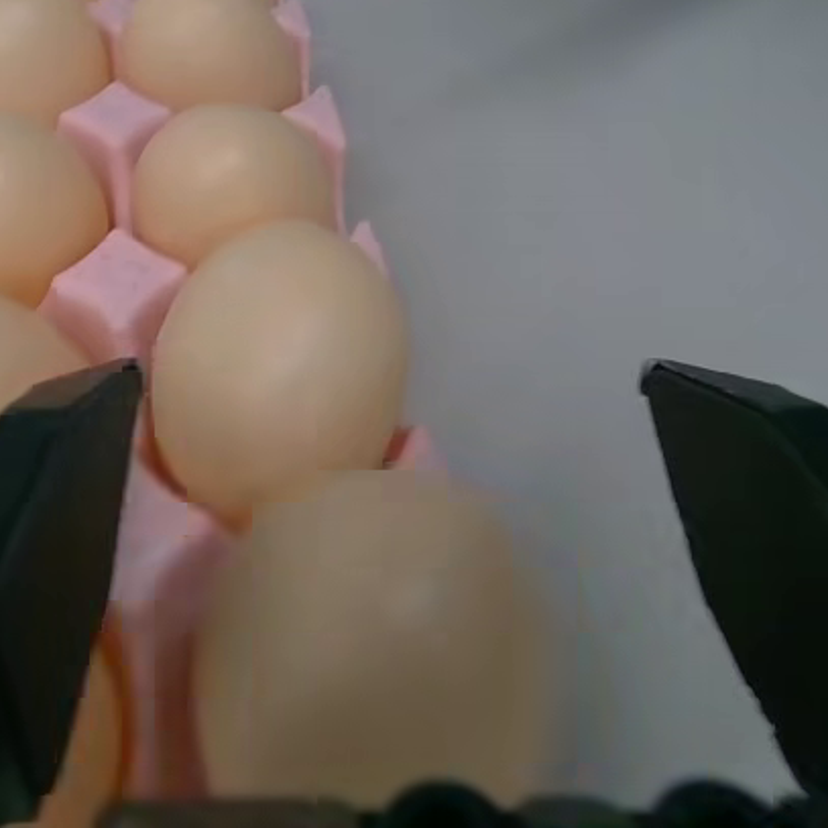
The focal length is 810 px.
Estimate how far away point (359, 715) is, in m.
0.083
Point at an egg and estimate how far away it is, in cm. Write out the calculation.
Pixel: (279, 369)
Endpoints: (154, 415), (401, 311)
Size in the image = sqrt((401 - 154)^2 + (415 - 311)^2) = 268 px
True size ≈ 3.9 cm
Distance = focal length * true size / size in the image = 810 * 3.9 / 268 = 11.8 cm
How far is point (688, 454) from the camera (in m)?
0.096
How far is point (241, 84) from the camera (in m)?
0.167
